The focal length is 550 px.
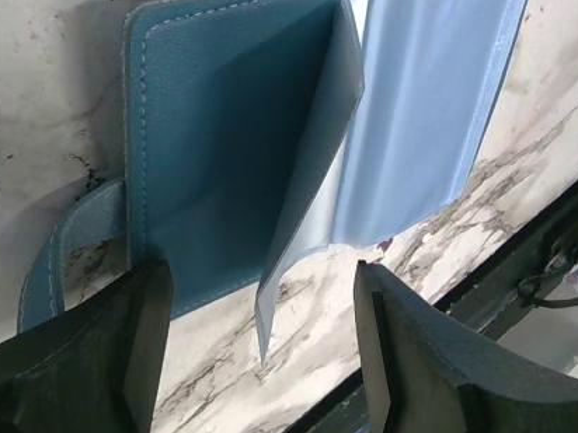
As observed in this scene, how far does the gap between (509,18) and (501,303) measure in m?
0.278

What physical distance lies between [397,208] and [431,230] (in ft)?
0.248

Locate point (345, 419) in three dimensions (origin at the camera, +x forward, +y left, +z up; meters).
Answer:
(0.345, -0.035, -0.127)

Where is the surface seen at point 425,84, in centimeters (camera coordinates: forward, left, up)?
(16.8, -4.2, 4.0)

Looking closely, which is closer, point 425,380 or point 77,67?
point 425,380

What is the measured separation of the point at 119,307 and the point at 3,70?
5.1cm

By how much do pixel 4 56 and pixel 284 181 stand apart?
0.081 meters

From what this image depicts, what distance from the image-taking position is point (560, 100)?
275 millimetres

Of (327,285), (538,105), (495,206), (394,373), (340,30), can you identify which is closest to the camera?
(394,373)

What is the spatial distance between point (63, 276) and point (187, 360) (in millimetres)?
71

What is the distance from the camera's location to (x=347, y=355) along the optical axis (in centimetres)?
28.7

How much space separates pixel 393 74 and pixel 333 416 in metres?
0.237

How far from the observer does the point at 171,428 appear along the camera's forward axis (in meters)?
0.219

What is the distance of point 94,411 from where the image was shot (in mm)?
91

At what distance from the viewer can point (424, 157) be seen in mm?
192

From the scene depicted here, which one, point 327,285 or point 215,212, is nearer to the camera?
point 215,212

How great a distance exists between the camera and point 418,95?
0.169 meters

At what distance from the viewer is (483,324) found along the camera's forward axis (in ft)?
1.344

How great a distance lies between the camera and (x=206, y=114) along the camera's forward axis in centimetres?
12.8

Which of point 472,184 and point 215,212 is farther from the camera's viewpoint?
point 472,184

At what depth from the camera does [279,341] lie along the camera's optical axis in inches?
9.18

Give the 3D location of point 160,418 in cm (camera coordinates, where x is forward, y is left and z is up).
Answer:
(20.9, 4.9, -7.7)

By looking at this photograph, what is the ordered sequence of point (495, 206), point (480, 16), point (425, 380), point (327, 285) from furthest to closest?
1. point (495, 206)
2. point (327, 285)
3. point (480, 16)
4. point (425, 380)
